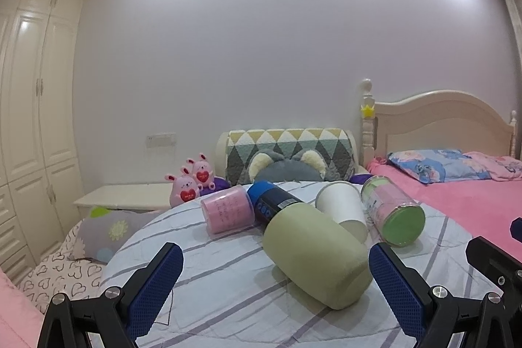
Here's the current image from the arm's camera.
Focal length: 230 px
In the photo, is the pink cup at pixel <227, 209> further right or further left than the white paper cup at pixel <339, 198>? left
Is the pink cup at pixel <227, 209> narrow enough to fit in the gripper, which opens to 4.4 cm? no
